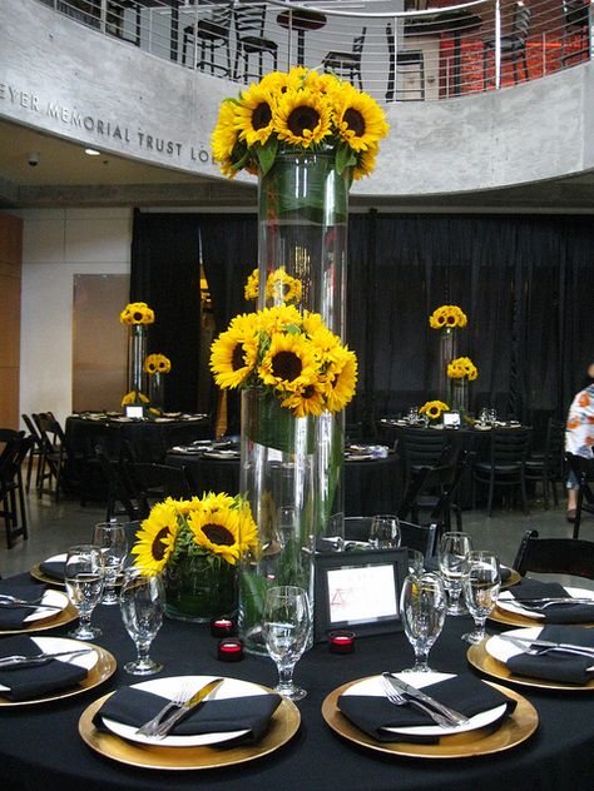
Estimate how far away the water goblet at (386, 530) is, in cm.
238.7
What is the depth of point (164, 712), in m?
1.365
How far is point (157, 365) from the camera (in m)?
9.883
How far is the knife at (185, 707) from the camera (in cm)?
137.0
